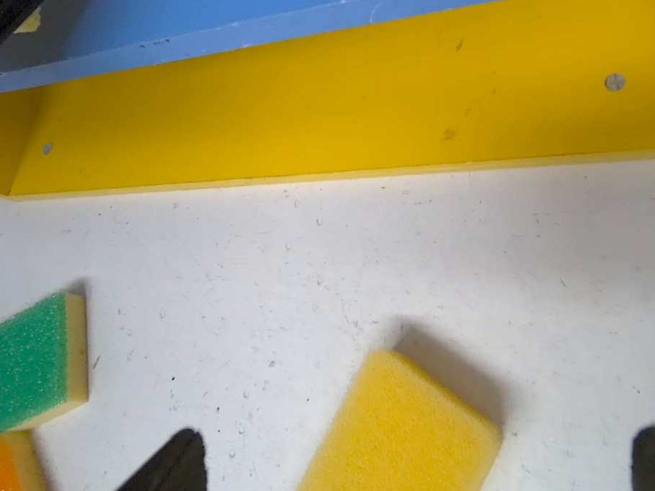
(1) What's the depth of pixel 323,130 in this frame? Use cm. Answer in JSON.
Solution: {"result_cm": 30.3}
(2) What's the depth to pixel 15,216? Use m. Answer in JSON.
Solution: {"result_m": 0.457}
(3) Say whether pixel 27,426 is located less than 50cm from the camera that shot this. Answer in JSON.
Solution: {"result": true}
